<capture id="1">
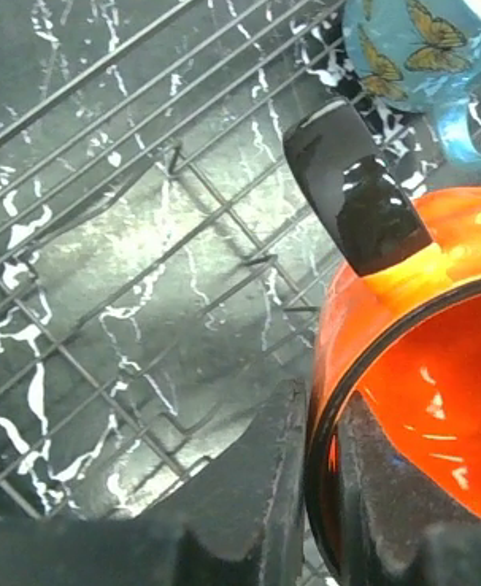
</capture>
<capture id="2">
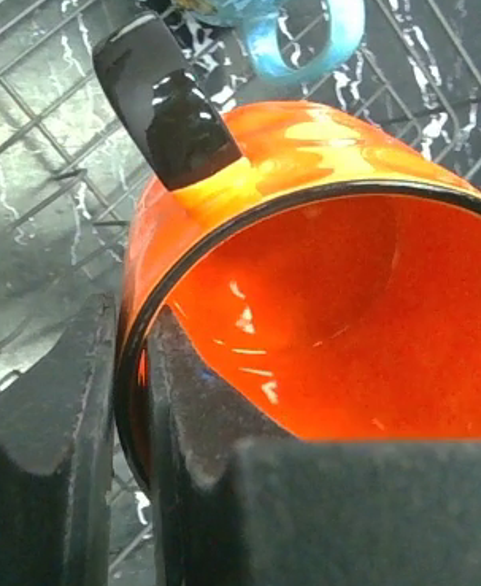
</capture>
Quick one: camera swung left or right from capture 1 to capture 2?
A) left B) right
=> B
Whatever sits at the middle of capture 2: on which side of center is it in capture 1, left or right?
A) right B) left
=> A
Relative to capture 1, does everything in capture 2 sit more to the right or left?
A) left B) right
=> A
